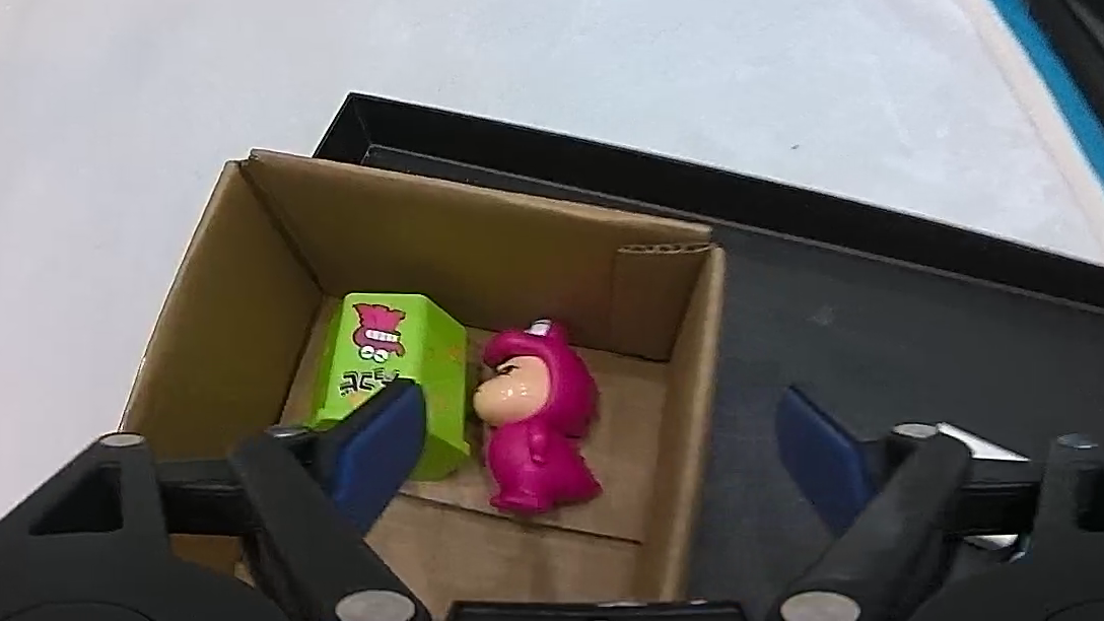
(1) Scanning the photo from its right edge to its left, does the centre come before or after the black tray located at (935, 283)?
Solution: after
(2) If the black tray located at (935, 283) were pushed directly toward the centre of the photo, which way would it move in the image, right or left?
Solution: left
